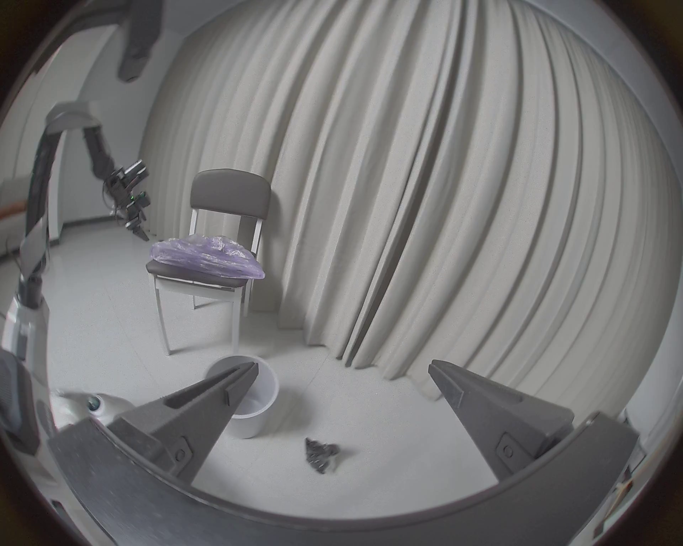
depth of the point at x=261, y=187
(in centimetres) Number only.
78.2
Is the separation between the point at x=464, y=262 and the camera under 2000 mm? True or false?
true
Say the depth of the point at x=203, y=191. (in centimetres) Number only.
69.1
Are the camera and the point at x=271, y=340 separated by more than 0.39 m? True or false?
true
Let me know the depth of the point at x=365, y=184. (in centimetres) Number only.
73.6
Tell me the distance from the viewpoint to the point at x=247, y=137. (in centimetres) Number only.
86.4
